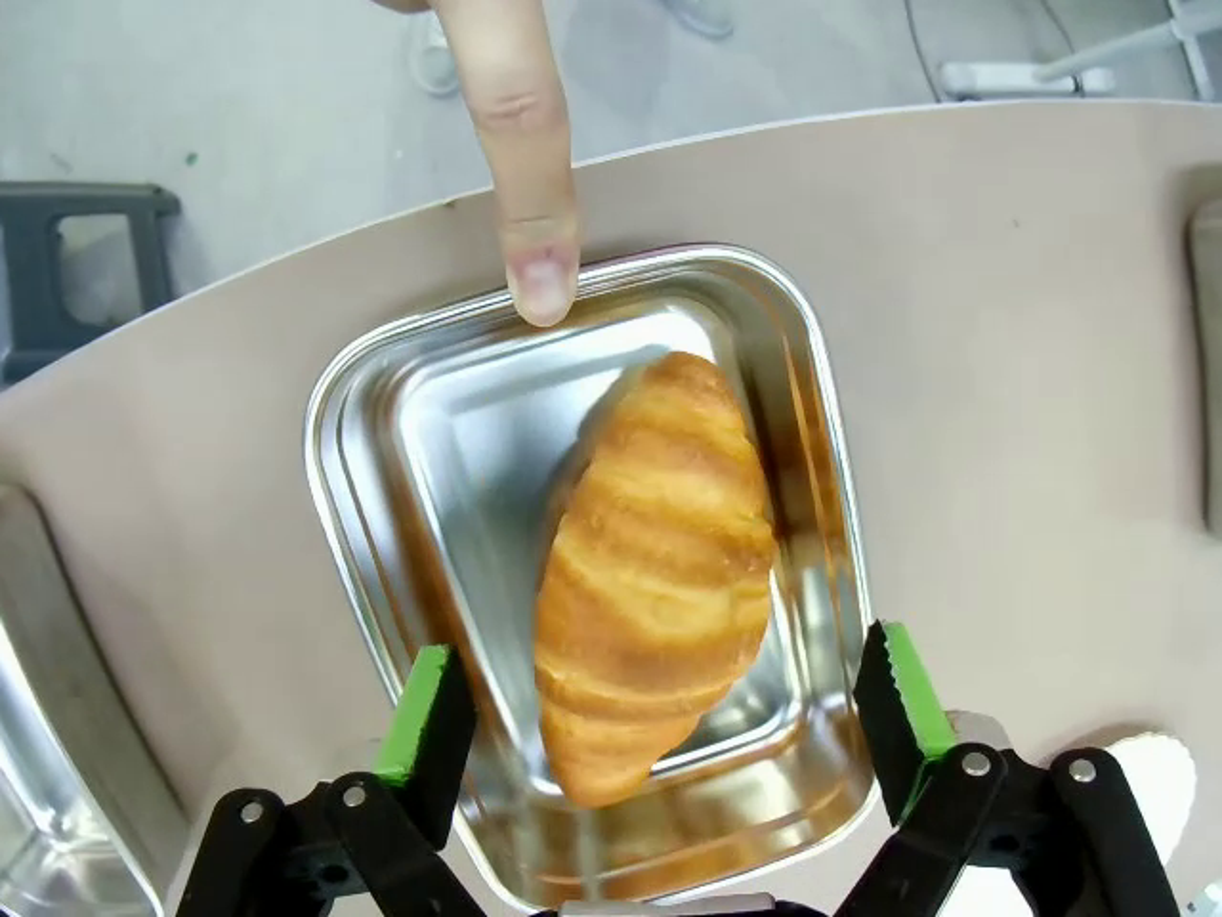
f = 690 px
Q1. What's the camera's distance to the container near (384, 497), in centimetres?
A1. 18.9 cm.

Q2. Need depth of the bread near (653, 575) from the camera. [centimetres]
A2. 17.7 cm.

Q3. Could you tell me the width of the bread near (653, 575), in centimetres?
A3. 6.5 cm.

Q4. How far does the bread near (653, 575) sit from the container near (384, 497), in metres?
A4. 0.078 m.

